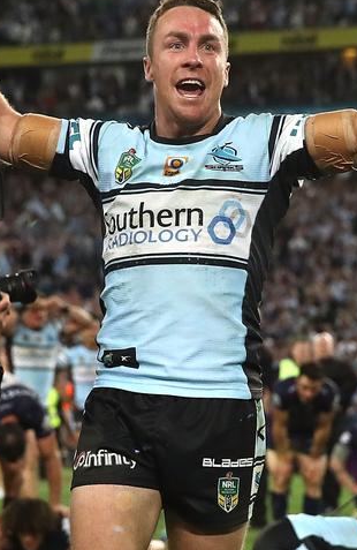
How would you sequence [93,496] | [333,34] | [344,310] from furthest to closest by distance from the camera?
[333,34], [344,310], [93,496]

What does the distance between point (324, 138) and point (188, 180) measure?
1.19 feet

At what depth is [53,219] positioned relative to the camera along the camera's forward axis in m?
38.2

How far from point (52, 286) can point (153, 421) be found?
31.1 m

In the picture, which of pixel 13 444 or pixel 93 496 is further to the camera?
pixel 13 444

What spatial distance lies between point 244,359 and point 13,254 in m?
32.0

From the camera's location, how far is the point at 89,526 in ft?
12.0

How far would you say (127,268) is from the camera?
151 inches

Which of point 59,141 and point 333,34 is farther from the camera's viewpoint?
point 333,34

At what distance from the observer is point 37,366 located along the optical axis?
13.8 m

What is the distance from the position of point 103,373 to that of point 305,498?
406 inches

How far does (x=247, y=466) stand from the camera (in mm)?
3792

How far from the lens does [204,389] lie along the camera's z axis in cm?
375

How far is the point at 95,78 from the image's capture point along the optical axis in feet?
138

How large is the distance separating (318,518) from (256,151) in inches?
123

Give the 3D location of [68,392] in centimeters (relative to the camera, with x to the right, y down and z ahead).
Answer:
(-137, 146, 1865)

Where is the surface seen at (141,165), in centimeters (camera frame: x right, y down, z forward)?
(-10, -28, 387)

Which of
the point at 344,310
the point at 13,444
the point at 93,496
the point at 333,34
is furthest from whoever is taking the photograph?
the point at 333,34

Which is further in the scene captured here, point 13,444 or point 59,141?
point 13,444

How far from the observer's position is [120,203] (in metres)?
3.88

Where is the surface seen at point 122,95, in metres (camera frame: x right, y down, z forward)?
(-1.53, -4.90, 41.27)

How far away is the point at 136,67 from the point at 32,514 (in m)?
33.0

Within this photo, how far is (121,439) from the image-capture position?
12.2ft
